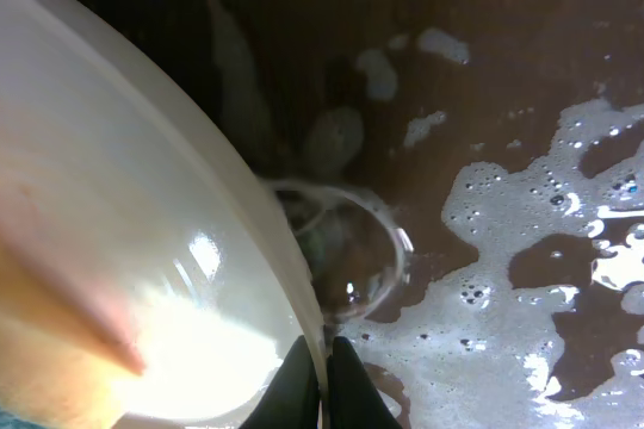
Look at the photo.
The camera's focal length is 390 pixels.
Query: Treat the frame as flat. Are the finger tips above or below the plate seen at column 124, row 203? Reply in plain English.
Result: The finger tips appear below the plate seen at column 124, row 203 in the frame.
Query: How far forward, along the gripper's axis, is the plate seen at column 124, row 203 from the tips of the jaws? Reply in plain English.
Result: The fingertips would draw even with the plate seen at column 124, row 203 after a forward move of 8 mm.
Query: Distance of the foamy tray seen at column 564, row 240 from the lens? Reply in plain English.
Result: The camera depth at the foamy tray seen at column 564, row 240 is 71 mm.
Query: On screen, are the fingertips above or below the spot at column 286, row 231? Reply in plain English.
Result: In the shot, the fingertips are below the spot at column 286, row 231.
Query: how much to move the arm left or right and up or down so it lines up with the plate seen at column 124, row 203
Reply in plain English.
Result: To aim the arm at the plate seen at column 124, row 203, jog it 44 mm to the left and 37 mm up.
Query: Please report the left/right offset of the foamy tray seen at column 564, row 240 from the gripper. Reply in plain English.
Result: Centering the tool tip on the foamy tray seen at column 564, row 240 calls for a sideways translation of 45 mm to the right.
